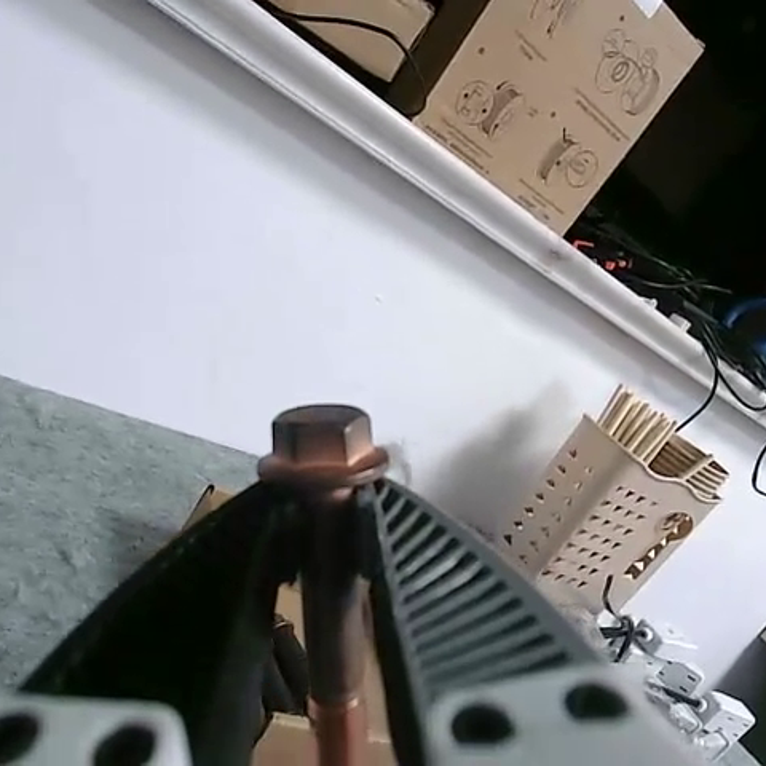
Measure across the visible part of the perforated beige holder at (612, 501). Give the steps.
Physical span: about 12.3 cm
Edges: (549, 463), (669, 554)
Apparent span = sqrt((669 - 549)^2 + (554 - 463)^2) = 151 px
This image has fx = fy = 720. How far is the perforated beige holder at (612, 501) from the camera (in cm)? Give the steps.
Distance = focal length * physical span / apparent span = 720 * 12.3 / 151 = 58.6 cm
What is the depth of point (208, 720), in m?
0.078
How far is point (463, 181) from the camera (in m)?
0.496
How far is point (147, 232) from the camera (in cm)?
44.2
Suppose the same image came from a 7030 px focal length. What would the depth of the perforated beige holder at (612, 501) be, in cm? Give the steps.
Distance = focal length * physical span / apparent span = 7030 * 12.3 / 151 = 572.6 cm
